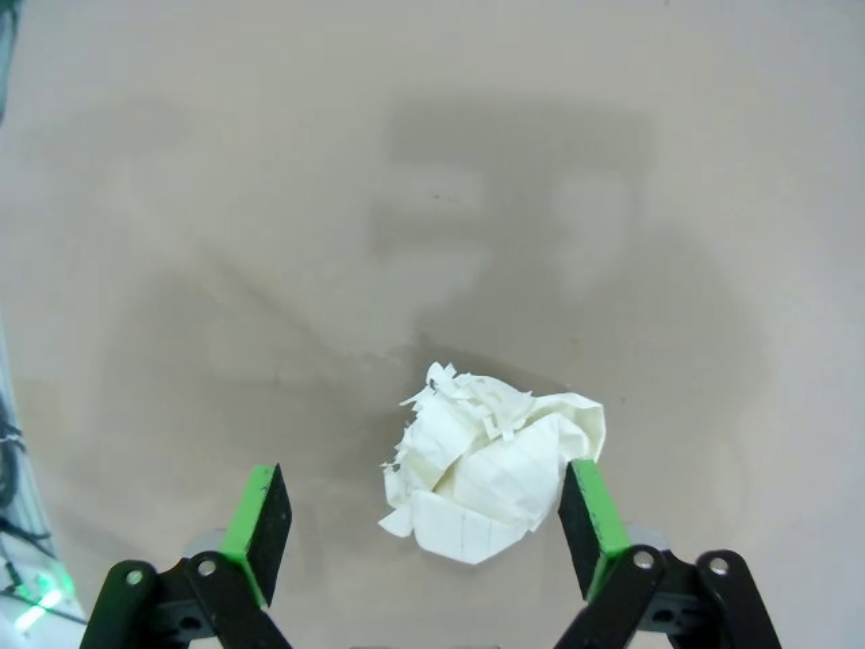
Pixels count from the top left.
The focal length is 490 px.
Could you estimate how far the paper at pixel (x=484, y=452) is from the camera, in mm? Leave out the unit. 128
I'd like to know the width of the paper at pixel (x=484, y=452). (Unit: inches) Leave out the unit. 1.8
